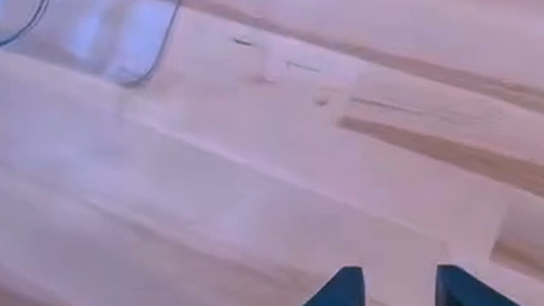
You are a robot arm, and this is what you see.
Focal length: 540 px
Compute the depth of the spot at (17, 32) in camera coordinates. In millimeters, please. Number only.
466
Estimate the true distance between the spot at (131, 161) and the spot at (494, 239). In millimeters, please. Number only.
250
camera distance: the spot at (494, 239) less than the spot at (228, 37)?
Yes.
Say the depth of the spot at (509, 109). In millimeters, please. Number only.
294
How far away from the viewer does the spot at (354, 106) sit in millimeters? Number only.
335
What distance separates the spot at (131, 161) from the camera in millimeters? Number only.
398
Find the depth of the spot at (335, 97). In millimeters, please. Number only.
341
